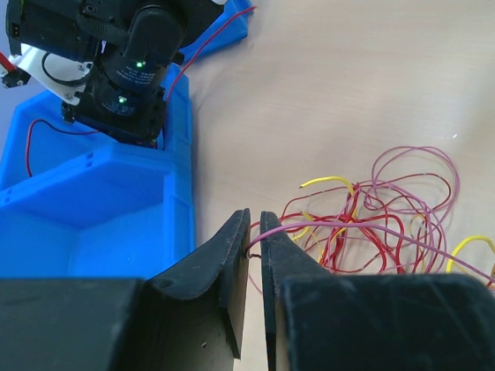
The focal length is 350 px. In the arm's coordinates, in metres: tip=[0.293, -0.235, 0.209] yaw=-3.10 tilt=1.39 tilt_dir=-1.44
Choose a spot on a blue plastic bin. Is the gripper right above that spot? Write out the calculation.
Blue plastic bin: pixel (103, 209)
Spot straight below the gripper: (360, 286)
Error right in the image ≈ -0.304 m
Error up in the image ≈ 0.115 m
Image right, in the arm's axes = (cos(yaw), sin(yaw)) = (cos(-3.10), sin(-3.10)) = (-0.999, -0.042)
Image up, in the arm's axes = (-sin(yaw), cos(yaw)) = (0.042, -0.999)
Move = error right × image right + error up × image up = -0.304 × (-0.999, -0.042) + 0.115 × (0.042, -0.999) = (0.309, -0.102) m
New position = tip + move = (0.293, -0.235) + (0.309, -0.102) = (0.602, -0.337) m
Distance to move = √(0.309² + (-0.102)²) = 0.325 m
Lined up (within 0.02 m)? 0.325 ≥ 0.02, so no
